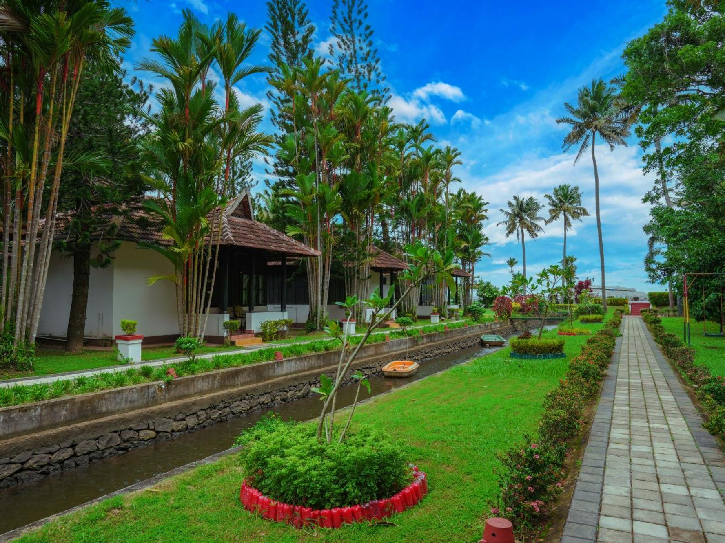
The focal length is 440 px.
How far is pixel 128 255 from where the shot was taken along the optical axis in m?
13.0

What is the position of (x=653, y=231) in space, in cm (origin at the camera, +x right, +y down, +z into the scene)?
(1648, -227, 2464)

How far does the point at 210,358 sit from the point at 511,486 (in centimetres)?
841

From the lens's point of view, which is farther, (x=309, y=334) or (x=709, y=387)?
(x=309, y=334)

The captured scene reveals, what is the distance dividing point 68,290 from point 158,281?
8.52 feet

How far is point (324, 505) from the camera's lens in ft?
11.9

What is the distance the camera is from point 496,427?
19.6 feet

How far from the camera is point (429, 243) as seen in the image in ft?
91.5

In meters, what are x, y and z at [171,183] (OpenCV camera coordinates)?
(-5.08, -2.34, 11.73)

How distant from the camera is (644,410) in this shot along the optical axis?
6.57 m

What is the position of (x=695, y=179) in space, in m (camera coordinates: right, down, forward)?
(12.36, -3.43, 16.16)

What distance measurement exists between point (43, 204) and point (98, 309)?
361 cm

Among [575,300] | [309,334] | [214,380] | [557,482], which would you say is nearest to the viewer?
[557,482]

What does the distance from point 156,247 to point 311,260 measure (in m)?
7.21

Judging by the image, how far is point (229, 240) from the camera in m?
13.0

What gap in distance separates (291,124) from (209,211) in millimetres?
13204

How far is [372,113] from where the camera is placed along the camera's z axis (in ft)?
68.9

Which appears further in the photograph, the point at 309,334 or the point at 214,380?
the point at 309,334

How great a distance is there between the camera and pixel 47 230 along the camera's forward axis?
933 centimetres

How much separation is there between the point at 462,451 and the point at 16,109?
10.8 metres

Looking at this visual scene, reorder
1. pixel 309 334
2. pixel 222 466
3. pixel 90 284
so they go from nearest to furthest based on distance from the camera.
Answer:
pixel 222 466, pixel 90 284, pixel 309 334

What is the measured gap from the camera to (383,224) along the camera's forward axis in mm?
29751

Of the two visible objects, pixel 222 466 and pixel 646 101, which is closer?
pixel 222 466
